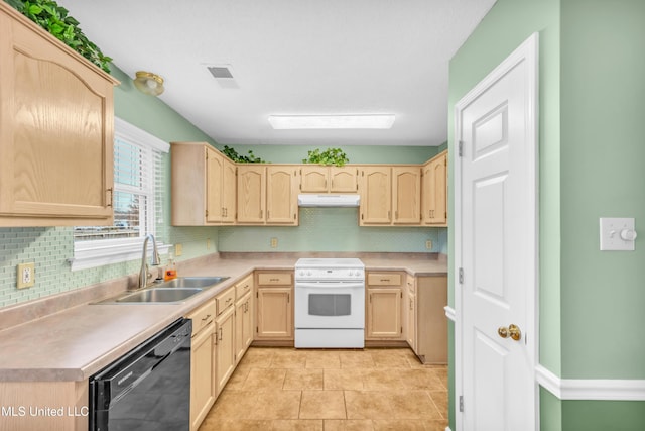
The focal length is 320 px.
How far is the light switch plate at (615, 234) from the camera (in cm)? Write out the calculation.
Opposite edges: (599, 234), (637, 234)
Real size ≈ 12.7 cm
Size in the image = 637 - 599 = 38 px
Distance from the camera = focal length × real size / size in the image = 320 × 12.7 / 38 = 106.9 cm
